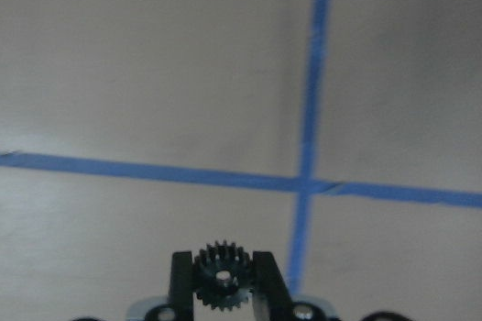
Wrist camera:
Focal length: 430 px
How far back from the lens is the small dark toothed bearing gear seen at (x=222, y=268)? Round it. 6 inches
